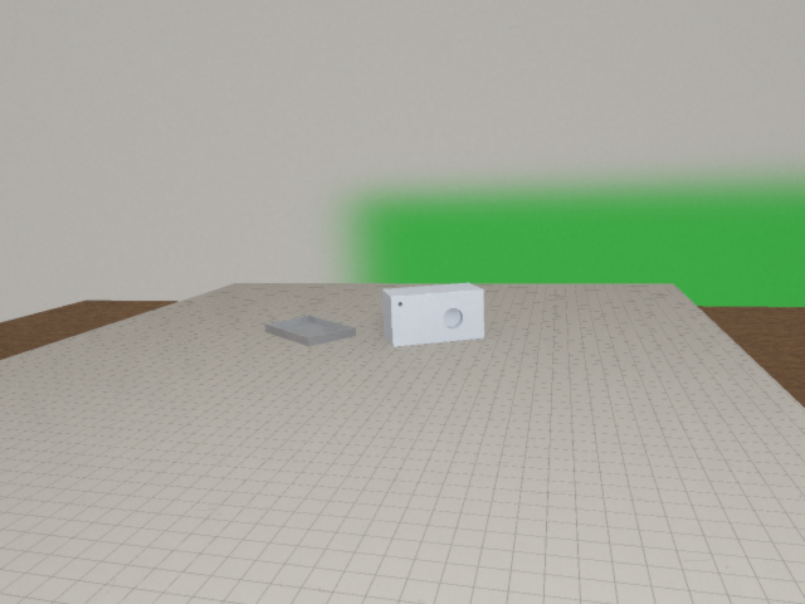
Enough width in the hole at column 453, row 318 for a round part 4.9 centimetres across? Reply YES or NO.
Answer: NO
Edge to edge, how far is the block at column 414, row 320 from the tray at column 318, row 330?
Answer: 3.3 centimetres
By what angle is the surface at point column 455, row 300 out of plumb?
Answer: 0 degrees
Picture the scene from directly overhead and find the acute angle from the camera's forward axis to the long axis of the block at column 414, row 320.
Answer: 78 degrees
